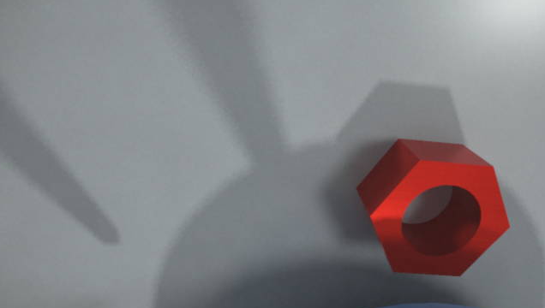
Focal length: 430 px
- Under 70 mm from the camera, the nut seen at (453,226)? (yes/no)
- No.
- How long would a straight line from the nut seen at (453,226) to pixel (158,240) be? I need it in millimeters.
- It's about 101 mm.
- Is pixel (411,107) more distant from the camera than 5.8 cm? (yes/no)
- Yes.
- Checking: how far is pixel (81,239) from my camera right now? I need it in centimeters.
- I'd say 15.0 cm.
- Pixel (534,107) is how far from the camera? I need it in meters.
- The camera is 0.138 m from pixel (534,107).
